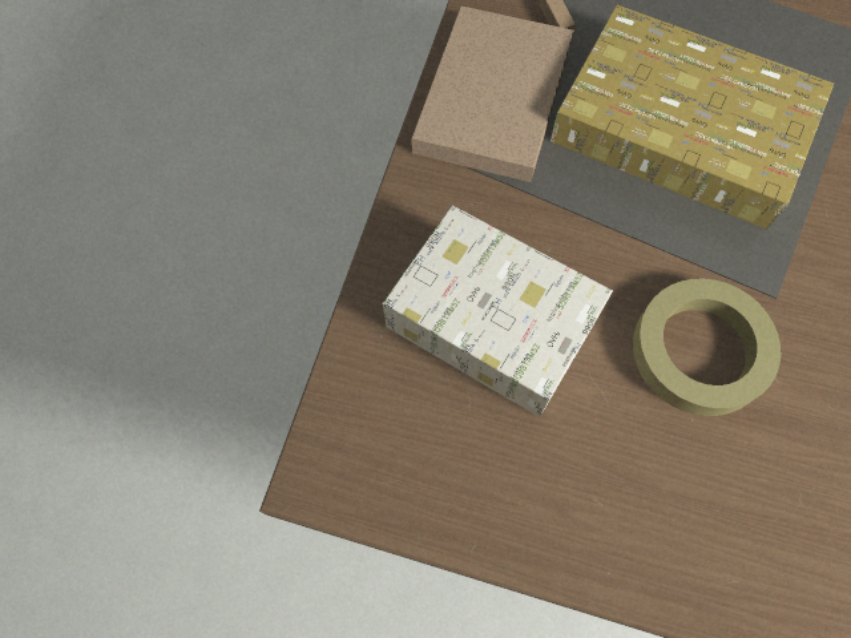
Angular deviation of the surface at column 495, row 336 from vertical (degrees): 90
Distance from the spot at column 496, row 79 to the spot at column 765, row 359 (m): 0.353
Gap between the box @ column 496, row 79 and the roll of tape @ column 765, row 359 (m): 0.159
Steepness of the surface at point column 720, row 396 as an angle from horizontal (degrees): 0
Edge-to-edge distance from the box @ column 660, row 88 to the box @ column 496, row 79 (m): 0.007
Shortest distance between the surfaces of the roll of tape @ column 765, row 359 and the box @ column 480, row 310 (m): 0.032
